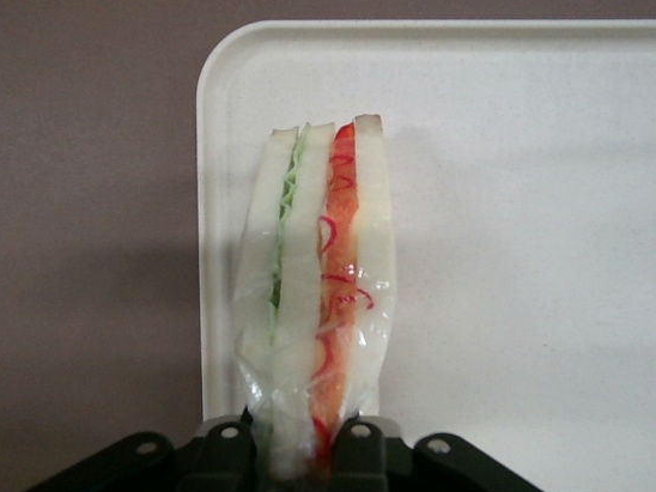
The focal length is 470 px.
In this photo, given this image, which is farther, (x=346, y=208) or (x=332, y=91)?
(x=332, y=91)

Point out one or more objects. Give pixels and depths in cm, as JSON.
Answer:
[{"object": "cream tray", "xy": [534, 218], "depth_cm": 21.1}, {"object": "sandwich", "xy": [317, 278], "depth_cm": 14.0}]

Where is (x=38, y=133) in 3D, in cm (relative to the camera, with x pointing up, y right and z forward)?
(5.5, -14.1, 23.1)

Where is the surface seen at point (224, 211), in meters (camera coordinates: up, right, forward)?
(0.016, -0.049, 0.222)

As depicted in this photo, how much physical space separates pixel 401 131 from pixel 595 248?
105mm

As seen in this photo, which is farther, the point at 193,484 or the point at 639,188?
the point at 639,188

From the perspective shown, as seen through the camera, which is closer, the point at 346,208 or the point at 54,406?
the point at 346,208

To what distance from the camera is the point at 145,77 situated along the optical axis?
0.732ft

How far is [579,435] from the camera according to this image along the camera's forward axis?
8.66 inches

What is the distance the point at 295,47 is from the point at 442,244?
0.11 m

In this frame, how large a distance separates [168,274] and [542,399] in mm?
193

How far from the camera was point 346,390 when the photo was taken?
0.12 metres

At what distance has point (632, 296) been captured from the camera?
21.1cm

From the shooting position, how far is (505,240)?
21.4 centimetres

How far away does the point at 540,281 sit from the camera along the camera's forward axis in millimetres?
214

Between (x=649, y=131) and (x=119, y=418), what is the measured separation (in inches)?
11.52

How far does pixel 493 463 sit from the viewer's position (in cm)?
10.2

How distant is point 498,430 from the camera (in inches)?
8.80
